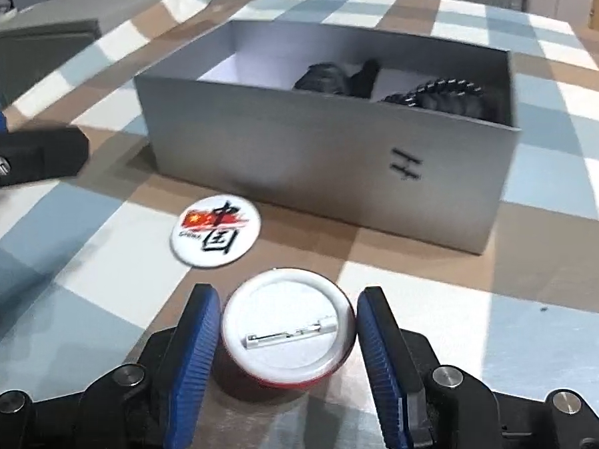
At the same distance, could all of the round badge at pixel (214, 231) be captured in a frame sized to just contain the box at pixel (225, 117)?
Yes

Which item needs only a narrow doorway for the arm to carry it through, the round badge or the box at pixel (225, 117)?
The round badge

